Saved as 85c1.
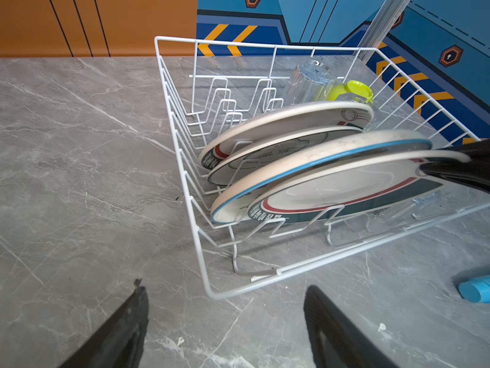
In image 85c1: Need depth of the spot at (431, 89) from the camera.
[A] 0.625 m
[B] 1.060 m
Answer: A
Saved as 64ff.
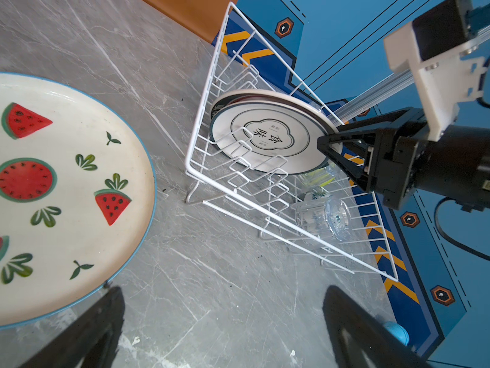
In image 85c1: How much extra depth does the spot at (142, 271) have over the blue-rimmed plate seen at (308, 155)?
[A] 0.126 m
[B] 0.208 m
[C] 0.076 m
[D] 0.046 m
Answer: C
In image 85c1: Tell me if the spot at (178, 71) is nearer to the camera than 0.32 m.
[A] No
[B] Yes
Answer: A
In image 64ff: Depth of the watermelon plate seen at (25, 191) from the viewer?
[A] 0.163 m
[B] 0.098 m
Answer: A
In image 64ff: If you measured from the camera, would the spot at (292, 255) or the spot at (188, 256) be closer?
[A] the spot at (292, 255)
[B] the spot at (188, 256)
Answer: B
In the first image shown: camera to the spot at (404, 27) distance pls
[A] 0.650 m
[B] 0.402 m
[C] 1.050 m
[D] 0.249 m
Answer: A
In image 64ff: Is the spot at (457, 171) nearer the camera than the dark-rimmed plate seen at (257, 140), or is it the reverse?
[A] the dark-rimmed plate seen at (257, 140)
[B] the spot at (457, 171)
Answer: B
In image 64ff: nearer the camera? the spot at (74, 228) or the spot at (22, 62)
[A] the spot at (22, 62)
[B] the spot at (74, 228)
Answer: B
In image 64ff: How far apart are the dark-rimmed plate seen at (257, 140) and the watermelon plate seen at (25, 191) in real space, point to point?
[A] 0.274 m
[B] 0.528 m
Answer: A
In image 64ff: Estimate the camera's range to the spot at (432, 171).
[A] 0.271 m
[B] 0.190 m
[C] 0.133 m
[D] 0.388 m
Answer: B
